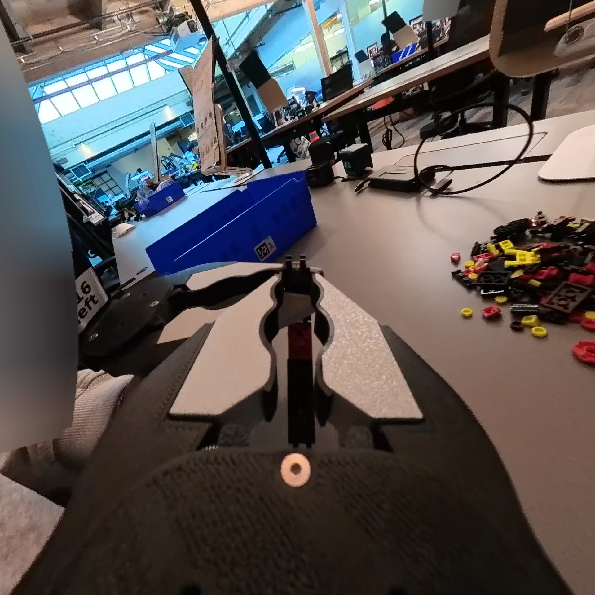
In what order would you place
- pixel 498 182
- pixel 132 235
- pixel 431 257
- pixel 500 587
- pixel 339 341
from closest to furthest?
pixel 500 587, pixel 339 341, pixel 431 257, pixel 498 182, pixel 132 235

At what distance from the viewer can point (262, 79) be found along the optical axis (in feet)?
7.538

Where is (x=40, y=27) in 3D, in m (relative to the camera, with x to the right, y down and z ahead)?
(-3.974, -4.170, 3.854)

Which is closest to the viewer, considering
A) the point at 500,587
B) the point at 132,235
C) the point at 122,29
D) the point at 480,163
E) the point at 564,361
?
the point at 500,587

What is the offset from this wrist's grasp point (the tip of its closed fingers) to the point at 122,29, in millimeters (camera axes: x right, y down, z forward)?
(-3090, -4726, 4265)

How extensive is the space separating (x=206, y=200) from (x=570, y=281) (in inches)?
50.59

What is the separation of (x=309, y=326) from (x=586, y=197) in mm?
345

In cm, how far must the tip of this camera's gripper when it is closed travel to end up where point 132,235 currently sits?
142.8

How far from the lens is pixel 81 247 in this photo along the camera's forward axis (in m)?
0.164

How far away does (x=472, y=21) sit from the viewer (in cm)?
184.2

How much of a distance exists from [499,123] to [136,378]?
223.8cm

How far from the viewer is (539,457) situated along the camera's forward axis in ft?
0.452

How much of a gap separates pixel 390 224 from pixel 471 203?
0.352 ft

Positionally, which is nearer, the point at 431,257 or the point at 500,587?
the point at 500,587

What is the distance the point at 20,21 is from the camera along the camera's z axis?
11.955ft

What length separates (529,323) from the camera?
190 millimetres

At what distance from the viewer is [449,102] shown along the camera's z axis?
1539mm

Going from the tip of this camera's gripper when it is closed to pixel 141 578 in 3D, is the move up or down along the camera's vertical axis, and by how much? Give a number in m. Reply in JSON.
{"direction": "down", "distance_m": 0.057}

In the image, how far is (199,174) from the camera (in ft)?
15.798

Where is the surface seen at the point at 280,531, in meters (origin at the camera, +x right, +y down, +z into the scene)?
(-0.003, 0.040, 0.042)

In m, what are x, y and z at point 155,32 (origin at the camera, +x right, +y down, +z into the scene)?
(-2.672, -4.974, 4.683)

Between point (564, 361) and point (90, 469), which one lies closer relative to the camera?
point (90, 469)

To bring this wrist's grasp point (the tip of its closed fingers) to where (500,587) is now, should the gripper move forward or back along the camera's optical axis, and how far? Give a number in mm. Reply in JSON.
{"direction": "back", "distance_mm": 115}

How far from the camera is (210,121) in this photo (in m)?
1.052

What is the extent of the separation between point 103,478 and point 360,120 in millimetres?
2453

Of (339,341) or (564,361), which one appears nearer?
(339,341)

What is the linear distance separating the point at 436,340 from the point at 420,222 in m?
0.214
